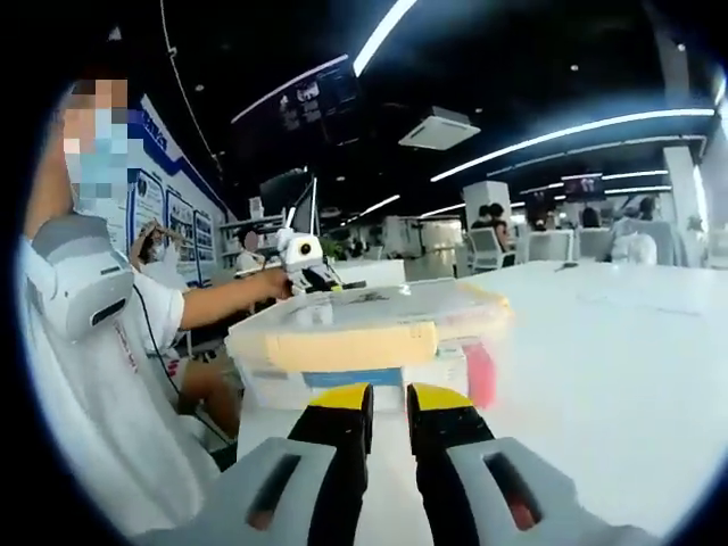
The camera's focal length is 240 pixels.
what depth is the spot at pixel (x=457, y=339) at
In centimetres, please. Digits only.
15.9
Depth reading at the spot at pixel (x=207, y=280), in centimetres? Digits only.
285.2
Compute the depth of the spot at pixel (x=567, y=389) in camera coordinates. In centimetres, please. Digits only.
16.4
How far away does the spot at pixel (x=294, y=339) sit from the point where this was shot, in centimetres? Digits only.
16.1
